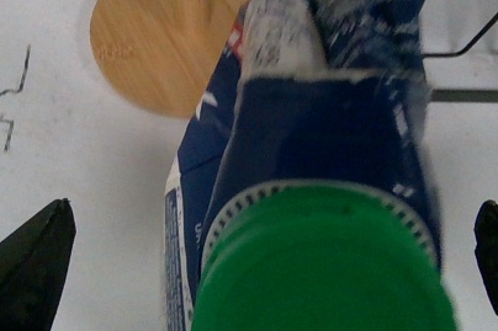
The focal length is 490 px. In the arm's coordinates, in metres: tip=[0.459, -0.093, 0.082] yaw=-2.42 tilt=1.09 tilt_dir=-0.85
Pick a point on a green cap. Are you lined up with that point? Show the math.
Green cap: at (326, 297)
Spot straight below the gripper: (263, 204)
Error right in the picture ≈ 0.001 m
Error up in the picture ≈ -0.026 m
Picture right, in the arm's axes = (cos(yaw), sin(yaw)) = (cos(-2.42), sin(-2.42)) = (-0.751, -0.661)
Picture up, in the arm's axes = (-sin(yaw), cos(yaw)) = (0.661, -0.751)
Move = error right × picture right + error up × picture up = 0.001 × (-0.751, -0.661) + (-0.026) × (0.661, -0.751) = (-0.018, 0.019) m
New position = tip + move = (0.459, -0.093) + (-0.018, 0.019) = (0.441, -0.074) m
Length of the move = √((-0.018)² + 0.019²) = 0.026 m
Lined up (within 0.02 m)? 0.026 ≥ 0.02, so no
